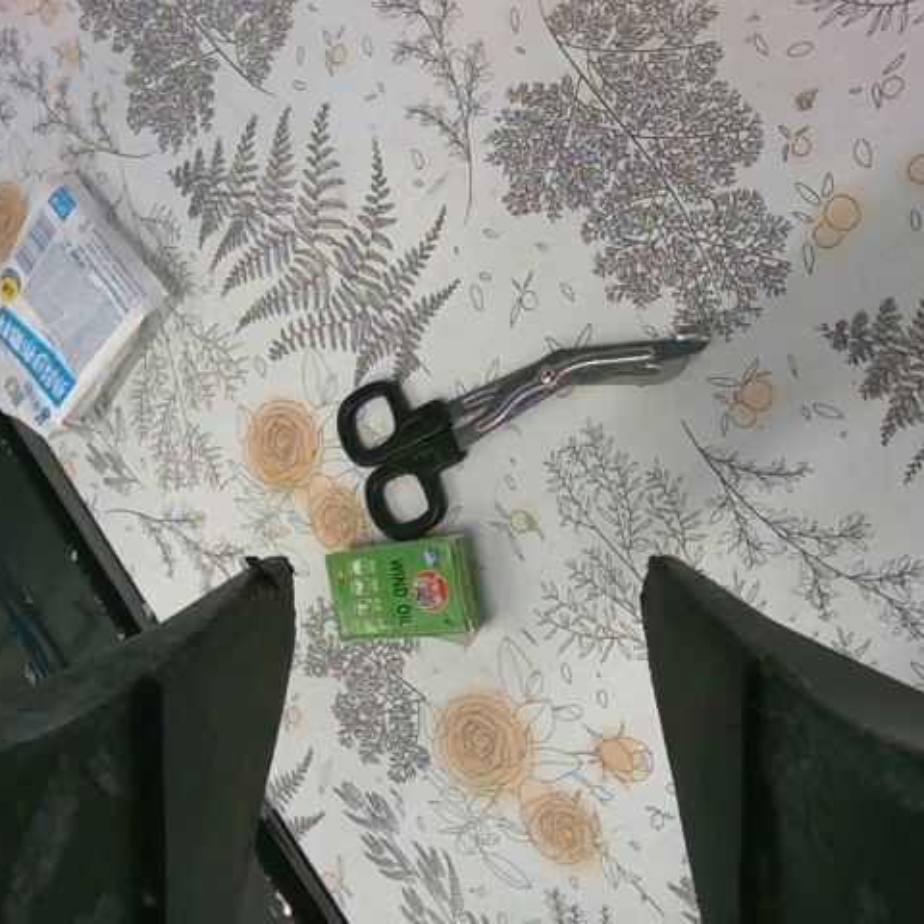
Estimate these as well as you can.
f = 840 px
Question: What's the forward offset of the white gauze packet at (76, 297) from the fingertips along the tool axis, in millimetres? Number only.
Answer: 223

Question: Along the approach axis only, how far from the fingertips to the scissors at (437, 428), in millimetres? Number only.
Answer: 133

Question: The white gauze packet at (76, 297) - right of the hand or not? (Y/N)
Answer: N

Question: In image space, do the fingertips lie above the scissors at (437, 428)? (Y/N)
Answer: N

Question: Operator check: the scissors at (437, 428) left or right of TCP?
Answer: left

